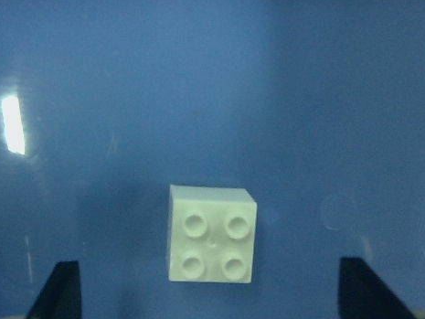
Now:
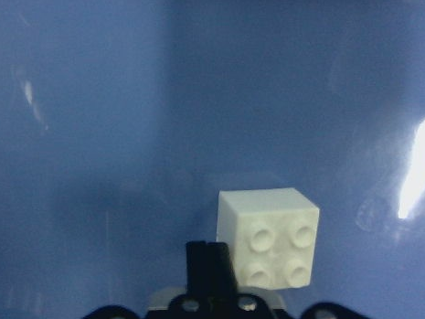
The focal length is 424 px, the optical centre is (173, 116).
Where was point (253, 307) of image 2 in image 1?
on the gripper
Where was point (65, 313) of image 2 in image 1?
hidden
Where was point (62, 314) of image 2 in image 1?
hidden
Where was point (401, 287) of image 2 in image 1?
hidden
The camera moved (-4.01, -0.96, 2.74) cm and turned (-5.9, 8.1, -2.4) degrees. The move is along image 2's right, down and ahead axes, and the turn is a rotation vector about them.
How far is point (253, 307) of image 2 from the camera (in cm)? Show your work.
Same point in image 1: it moves with the camera, so can't triangulate
Depth by eye ≈ 11.2 cm
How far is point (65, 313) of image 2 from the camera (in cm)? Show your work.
Same point in image 1: hidden, so can't triangulate
Depth by eye ≈ 16.3 cm
